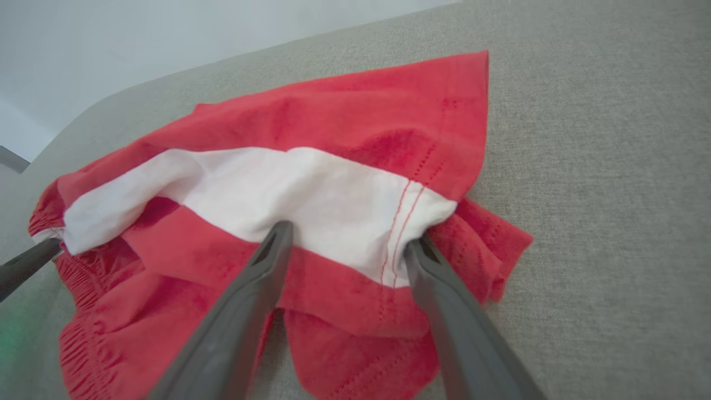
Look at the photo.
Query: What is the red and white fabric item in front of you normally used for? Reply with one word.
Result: Wearing
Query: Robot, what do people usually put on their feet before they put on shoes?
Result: Socks
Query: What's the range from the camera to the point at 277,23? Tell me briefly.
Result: It's roughly 0.463 m from the lens.
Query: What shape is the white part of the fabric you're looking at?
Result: A long band or stripe
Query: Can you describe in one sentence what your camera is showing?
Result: A crumpled red and white piece of clothing lies on a grey fabric surface, with dark gripper fingers reaching in from the bottom of the view.
